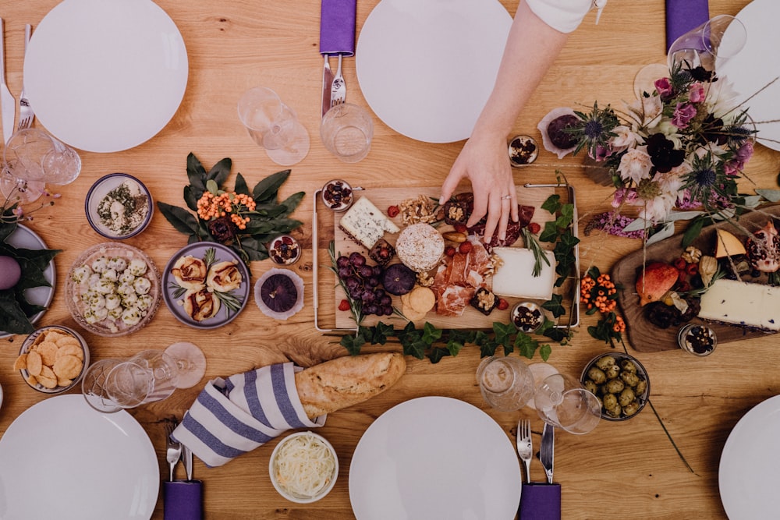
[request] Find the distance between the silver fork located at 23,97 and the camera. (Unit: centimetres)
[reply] 87.0 centimetres.
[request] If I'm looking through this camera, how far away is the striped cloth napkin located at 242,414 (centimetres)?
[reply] 82.9 centimetres.
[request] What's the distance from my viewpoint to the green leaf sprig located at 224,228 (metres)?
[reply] 0.841 metres.
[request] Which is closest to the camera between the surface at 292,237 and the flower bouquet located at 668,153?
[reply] The flower bouquet located at 668,153.
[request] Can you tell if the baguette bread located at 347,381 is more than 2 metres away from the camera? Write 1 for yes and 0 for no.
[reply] 0
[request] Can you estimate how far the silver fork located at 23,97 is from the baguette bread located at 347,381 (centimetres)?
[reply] 70.1 centimetres.
